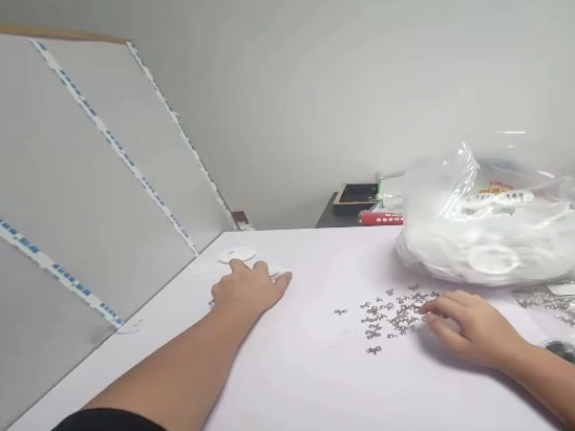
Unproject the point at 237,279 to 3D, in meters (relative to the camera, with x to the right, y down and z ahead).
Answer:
(-0.072, 0.131, 0.544)

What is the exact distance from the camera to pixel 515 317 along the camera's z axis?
14.29 inches

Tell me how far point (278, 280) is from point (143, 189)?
299 millimetres

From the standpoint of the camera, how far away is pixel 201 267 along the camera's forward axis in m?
0.727

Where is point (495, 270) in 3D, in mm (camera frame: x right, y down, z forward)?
(271, 91, 379)

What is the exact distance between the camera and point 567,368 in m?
0.224

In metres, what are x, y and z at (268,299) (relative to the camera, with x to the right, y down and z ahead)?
(-0.029, 0.170, 0.526)

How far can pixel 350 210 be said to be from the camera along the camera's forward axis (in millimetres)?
1148

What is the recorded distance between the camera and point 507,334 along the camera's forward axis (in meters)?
0.274

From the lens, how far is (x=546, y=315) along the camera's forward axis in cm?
34.8

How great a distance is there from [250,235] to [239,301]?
1.195 ft

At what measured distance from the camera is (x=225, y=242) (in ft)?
2.725

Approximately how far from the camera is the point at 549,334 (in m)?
0.314

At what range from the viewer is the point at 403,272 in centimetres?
53.8
